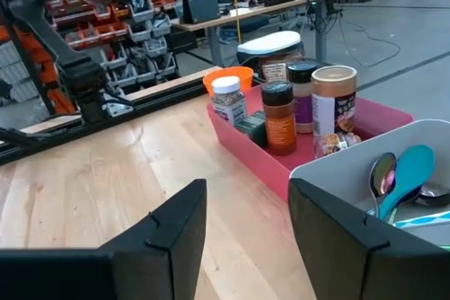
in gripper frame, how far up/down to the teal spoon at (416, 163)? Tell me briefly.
The gripper should go 7.8 centimeters down.
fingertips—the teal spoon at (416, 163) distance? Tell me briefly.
The teal spoon at (416, 163) is 28.7 centimeters away.
